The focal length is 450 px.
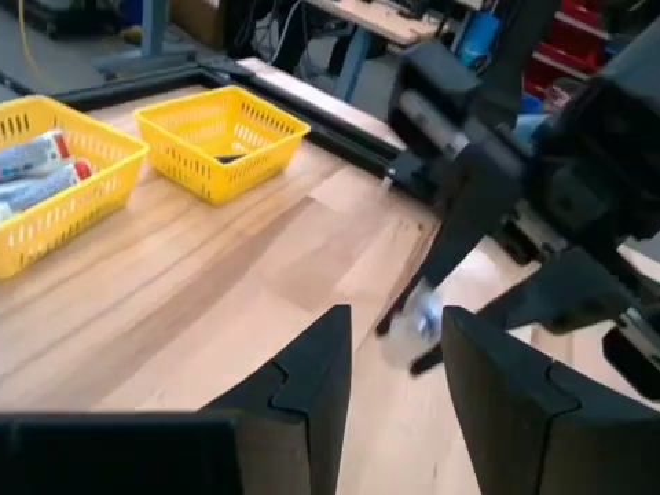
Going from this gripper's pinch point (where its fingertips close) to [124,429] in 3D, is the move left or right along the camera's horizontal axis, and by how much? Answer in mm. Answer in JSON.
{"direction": "left", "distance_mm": 33}

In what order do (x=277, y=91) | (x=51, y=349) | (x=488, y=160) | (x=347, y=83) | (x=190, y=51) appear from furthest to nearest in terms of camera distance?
(x=190, y=51) → (x=347, y=83) → (x=277, y=91) → (x=51, y=349) → (x=488, y=160)

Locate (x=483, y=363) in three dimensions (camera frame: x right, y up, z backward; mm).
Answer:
(27, -20, -77)

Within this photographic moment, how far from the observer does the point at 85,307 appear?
1.034 feet

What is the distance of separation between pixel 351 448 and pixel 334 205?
0.923 feet

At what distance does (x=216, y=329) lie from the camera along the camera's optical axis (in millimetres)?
332

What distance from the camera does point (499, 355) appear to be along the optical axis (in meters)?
0.074

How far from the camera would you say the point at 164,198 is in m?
0.430

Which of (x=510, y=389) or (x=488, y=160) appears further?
(x=488, y=160)

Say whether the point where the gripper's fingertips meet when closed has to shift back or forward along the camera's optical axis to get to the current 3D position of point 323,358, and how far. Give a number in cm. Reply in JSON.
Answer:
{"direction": "back", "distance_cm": 3.1}

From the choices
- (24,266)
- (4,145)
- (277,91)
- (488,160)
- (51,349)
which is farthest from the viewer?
(277,91)

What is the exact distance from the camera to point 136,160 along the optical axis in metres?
0.373

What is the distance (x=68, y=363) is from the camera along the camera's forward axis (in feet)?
0.923

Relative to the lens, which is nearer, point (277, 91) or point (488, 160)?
point (488, 160)

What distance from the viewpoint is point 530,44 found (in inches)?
17.68

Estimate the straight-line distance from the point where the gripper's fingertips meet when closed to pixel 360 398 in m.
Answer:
0.229

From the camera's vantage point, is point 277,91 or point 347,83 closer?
point 277,91

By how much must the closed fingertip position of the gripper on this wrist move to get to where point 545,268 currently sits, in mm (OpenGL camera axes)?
(65, 12, -55)

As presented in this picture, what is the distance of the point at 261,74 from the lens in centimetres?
72.0

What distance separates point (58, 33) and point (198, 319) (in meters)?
3.008

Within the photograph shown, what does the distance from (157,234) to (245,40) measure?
3.070 meters

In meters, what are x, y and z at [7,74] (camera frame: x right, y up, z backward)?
(-1.494, 0.802, -2.157)

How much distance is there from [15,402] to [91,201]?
0.153 metres

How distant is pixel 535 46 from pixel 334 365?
19.15 inches

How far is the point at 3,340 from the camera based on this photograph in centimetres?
28.1

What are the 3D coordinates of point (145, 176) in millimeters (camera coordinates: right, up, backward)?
(-179, 69, -445)

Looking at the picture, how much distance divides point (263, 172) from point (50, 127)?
7.50 inches
